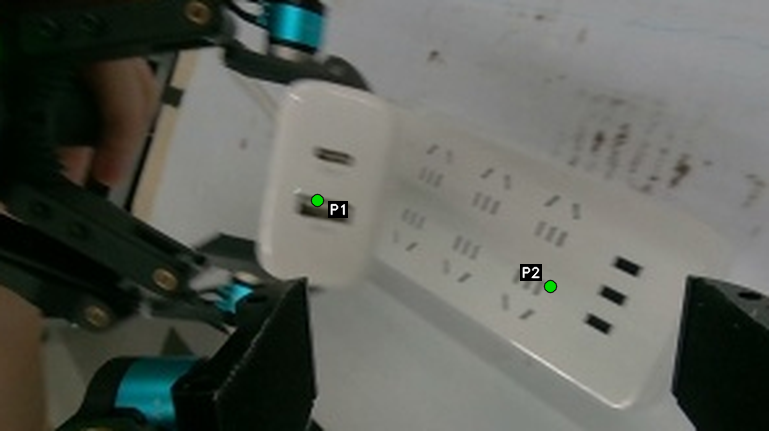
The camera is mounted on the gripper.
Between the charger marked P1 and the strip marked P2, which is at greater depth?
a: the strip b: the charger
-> a: the strip
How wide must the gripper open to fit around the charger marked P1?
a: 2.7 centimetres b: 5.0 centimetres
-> a: 2.7 centimetres
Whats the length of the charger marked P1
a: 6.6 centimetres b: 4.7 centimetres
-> b: 4.7 centimetres
